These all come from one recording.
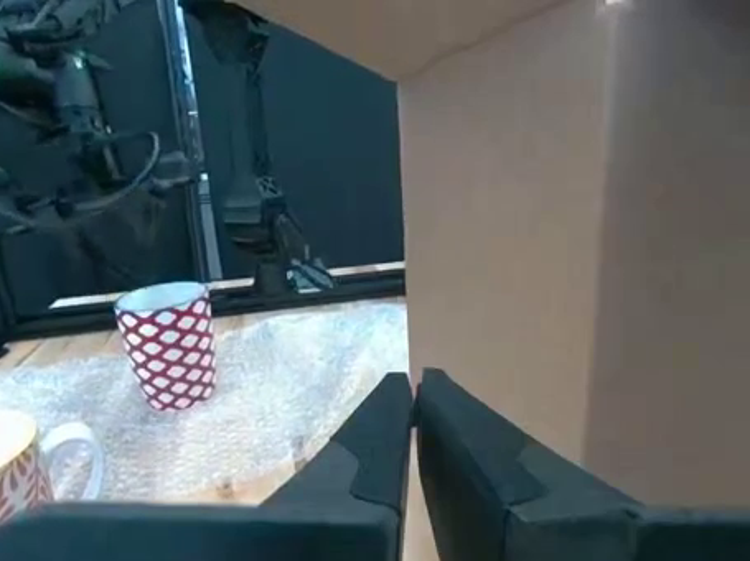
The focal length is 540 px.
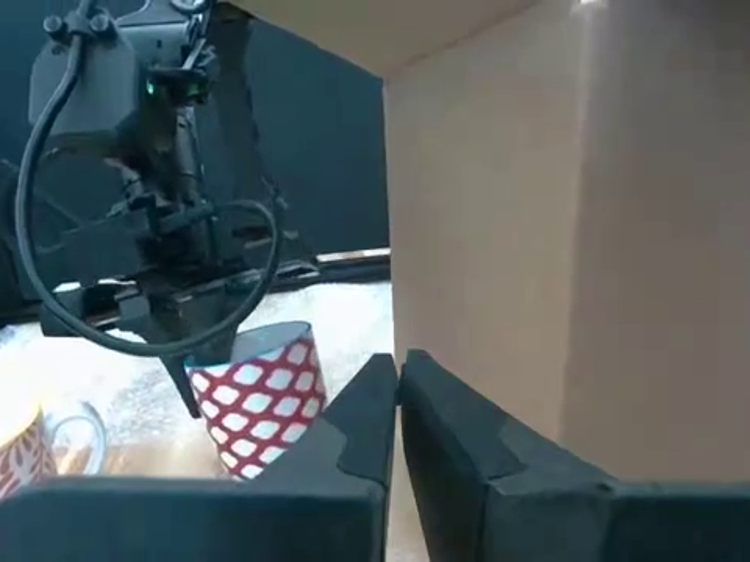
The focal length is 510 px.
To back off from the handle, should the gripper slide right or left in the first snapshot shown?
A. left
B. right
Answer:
B. right
